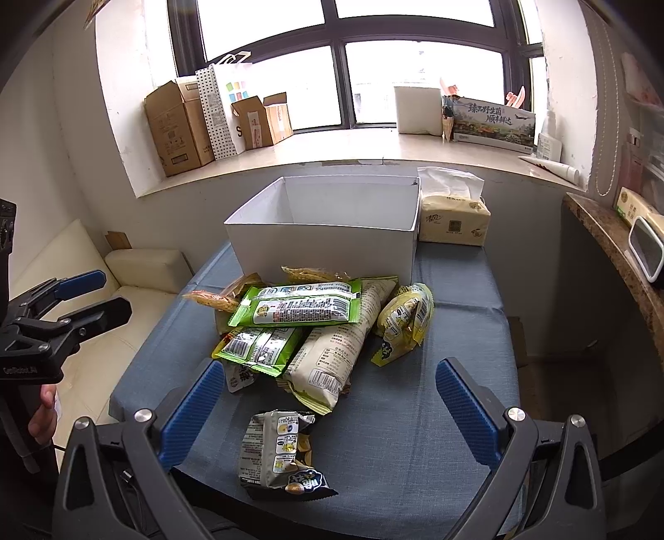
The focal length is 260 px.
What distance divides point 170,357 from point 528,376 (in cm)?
107.1

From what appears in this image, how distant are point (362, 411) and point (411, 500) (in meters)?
0.115

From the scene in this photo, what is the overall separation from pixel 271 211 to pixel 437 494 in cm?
52.7

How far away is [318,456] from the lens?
22.1 cm

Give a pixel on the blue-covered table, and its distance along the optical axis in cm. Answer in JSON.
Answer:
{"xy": [465, 325], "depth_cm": 31.1}

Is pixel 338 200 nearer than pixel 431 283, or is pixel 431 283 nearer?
pixel 431 283

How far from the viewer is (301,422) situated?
200 mm

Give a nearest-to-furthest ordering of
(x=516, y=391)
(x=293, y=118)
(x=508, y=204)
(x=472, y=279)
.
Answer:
(x=516, y=391)
(x=472, y=279)
(x=508, y=204)
(x=293, y=118)

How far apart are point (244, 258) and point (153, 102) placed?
89.0cm

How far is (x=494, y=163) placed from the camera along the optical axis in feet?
1.512

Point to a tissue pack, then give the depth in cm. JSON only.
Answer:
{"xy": [455, 220], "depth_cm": 41.2}

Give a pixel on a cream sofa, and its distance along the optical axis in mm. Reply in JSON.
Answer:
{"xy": [137, 274], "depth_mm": 934}

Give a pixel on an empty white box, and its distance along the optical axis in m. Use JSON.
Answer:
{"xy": [328, 245], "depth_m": 0.333}

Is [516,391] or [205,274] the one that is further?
[205,274]

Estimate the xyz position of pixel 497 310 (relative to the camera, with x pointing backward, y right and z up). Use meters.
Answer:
(-0.317, 0.252, -0.034)

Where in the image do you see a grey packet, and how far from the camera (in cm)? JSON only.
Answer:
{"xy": [278, 453], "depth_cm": 18.5}

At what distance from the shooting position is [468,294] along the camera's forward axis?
1.147 feet

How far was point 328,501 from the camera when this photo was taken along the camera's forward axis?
0.182m

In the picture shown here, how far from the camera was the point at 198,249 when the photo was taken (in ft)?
2.789

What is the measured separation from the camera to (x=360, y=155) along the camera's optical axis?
0.538 metres

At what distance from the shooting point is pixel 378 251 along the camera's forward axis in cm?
31.3

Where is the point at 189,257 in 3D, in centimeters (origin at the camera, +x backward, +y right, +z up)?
(-89.4, -53.7, 11.9)
